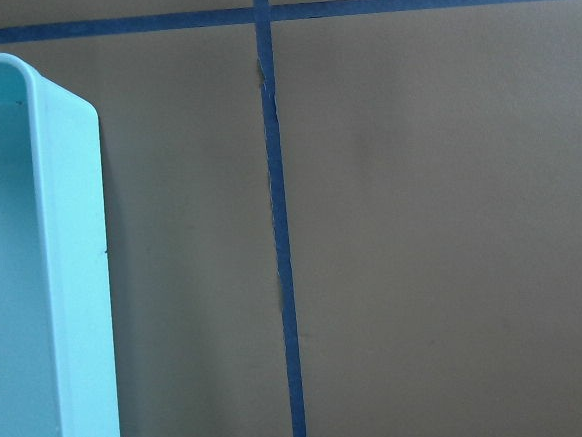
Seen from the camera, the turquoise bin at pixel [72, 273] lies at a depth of 10 in.
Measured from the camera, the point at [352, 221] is 13 in away.
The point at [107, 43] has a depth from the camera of 12 in.
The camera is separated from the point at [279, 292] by 13 in.
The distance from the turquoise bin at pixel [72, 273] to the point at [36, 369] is 5 in.
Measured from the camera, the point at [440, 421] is 14 in away.
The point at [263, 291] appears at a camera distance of 13 in.
